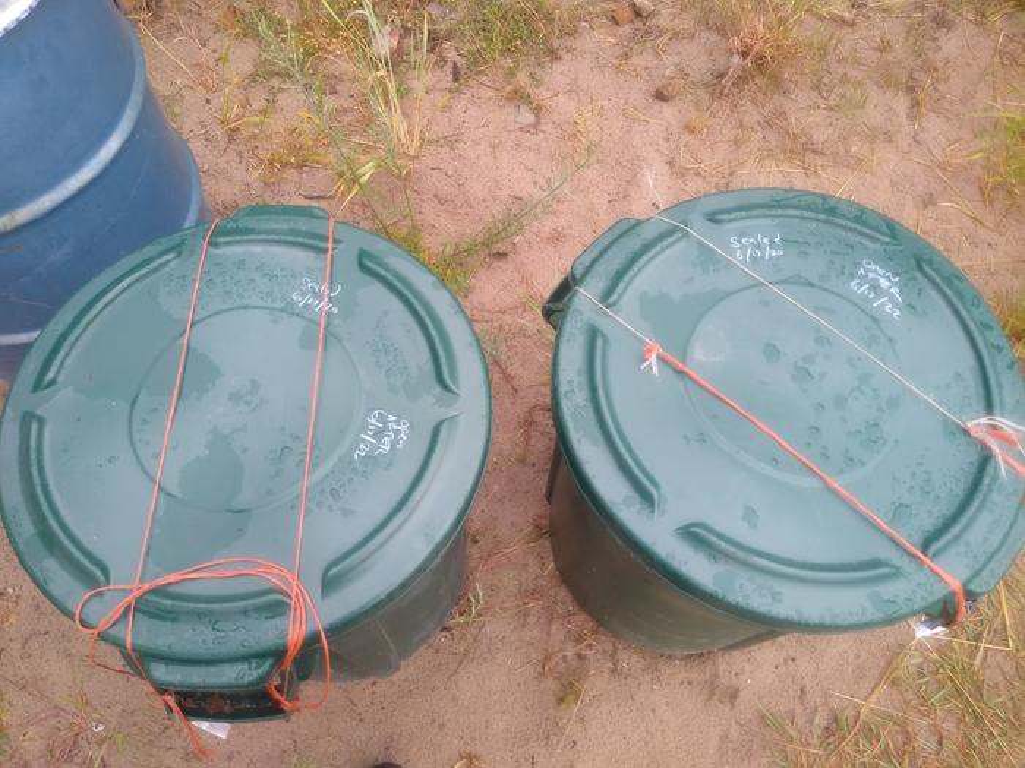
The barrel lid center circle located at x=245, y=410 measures 0.3 m across.
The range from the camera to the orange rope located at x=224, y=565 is 1.1 m.
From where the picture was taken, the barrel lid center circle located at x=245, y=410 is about 1.2 m away.
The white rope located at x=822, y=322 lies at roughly 1.3 m from the camera.
